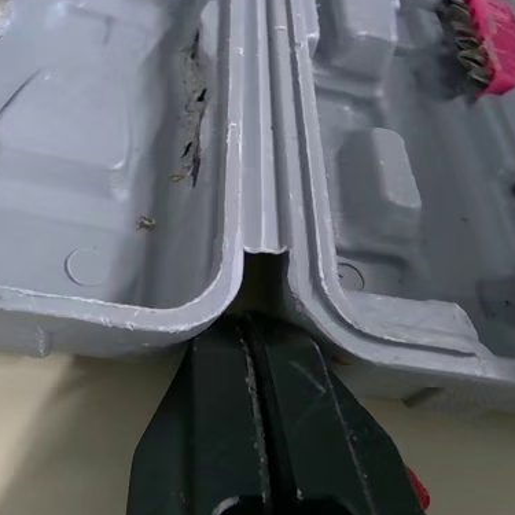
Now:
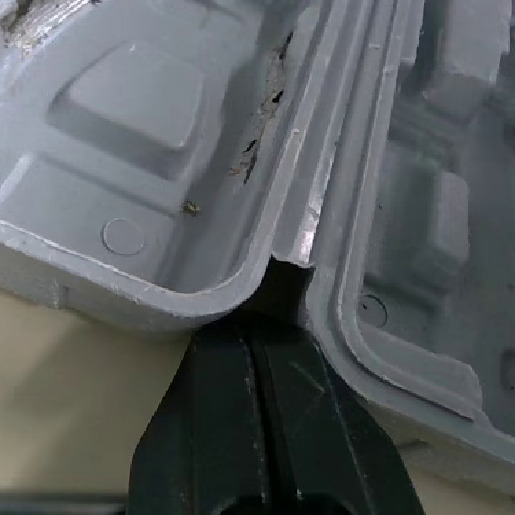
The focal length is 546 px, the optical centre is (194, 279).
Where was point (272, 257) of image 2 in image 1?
moved
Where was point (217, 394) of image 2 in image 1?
on the gripper
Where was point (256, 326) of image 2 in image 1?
on the gripper
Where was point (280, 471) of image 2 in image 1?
on the gripper
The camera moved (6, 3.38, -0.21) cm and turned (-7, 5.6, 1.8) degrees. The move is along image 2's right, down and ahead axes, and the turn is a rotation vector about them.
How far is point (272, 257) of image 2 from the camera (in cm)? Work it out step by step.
Same point in image 1: it moved, so can't triangulate
Depth ≈ 8.4 cm
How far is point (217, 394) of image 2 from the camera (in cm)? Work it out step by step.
Same point in image 1: it moves with the camera, so can't triangulate
Depth ≈ 6.9 cm
